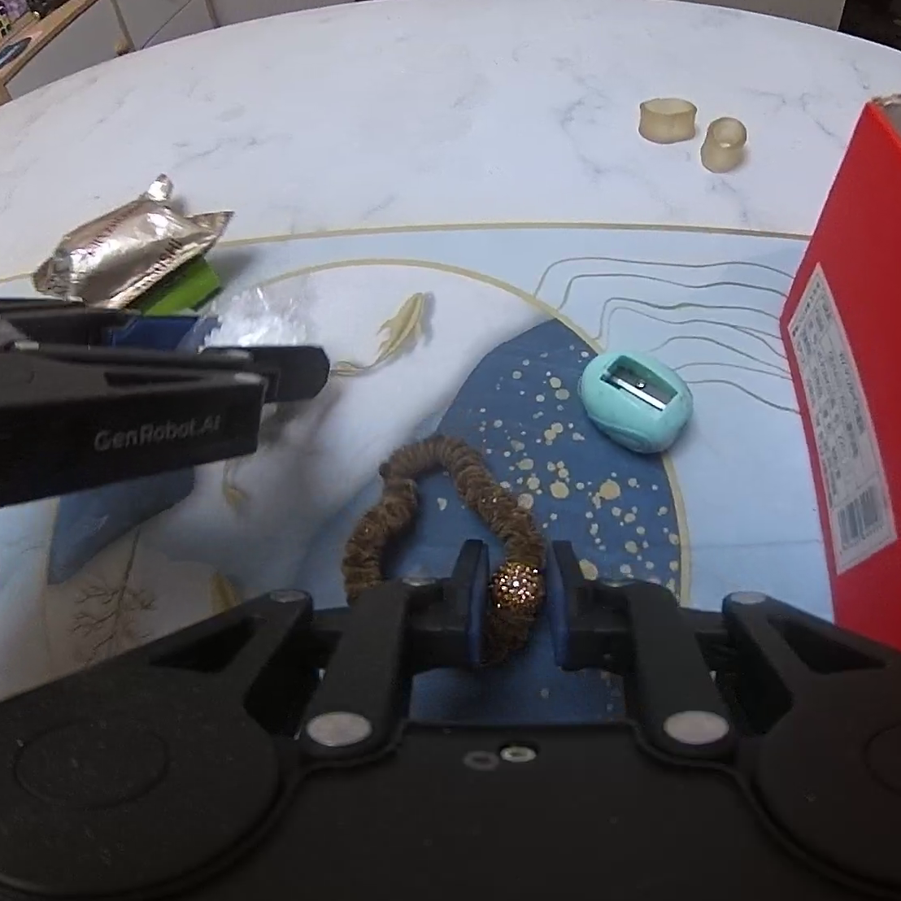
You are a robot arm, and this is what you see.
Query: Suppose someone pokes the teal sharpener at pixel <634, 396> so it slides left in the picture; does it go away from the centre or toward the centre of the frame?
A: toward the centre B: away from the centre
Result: A: toward the centre
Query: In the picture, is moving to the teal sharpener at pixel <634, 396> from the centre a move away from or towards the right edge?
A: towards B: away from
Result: A: towards
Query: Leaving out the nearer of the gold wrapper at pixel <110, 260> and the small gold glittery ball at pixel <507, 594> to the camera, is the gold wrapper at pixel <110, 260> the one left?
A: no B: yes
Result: B: yes
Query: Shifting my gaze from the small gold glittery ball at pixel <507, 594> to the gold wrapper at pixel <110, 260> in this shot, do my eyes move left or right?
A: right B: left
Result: B: left
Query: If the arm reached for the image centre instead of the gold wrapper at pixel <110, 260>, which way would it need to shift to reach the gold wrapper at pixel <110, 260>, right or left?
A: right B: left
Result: B: left
